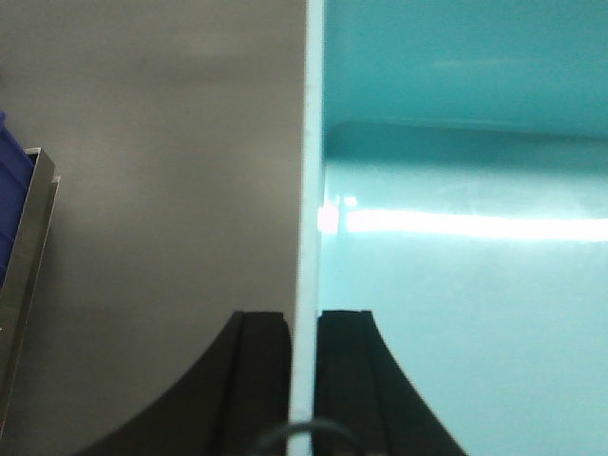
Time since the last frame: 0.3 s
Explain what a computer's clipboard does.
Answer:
It temporarily holds copied or cut data so that it can be pasted somewhere else.
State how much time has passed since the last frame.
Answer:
0.3 seconds have passed since the last frame.
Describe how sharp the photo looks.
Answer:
Soft and slightly blurry.
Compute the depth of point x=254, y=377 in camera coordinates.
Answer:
around 86 millimeters
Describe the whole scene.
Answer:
A smooth turquoise object with a pale raised rim fills the right side, with a bright streak of reflected light across it. To the left is a plain grey-brown surface, with part of a dark blue object and a metallic-looking strip at the far edge. Dark gripper parts reach in from the bottom.
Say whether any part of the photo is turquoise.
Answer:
Yes, it is.
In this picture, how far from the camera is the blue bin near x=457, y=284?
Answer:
around 203 millimeters
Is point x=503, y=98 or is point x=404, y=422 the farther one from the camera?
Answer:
point x=503, y=98
